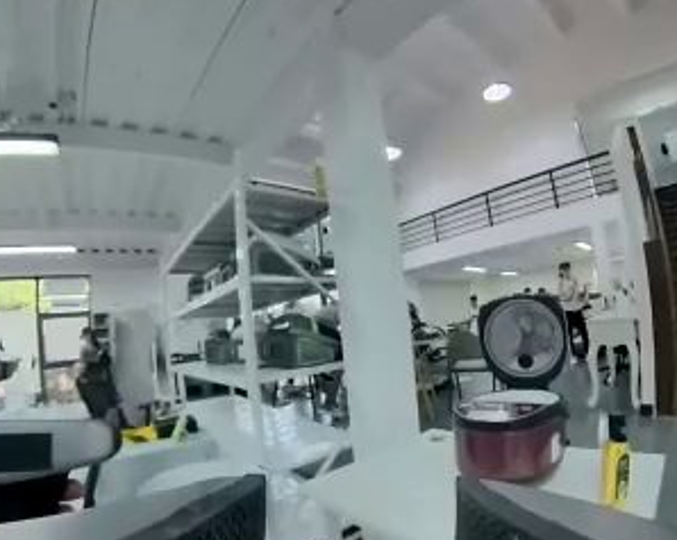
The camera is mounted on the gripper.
| camera-to-rice cooker located at (x=510, y=436) distance | 0.6m. |
| farther of pixel (x=296, y=53) and pixel (x=598, y=214) | Pixel (x=598, y=214). |
| pixel (x=180, y=100) depth (from camera) | 2.3m. |
| pixel (x=230, y=166) vs pixel (x=494, y=205) nearer camera | Pixel (x=230, y=166). |
| camera-to-pixel (x=291, y=94) distance | 2.2m. |
| distance between pixel (x=230, y=166) and the rice cooker located at (x=510, y=436) | 2.9m. |
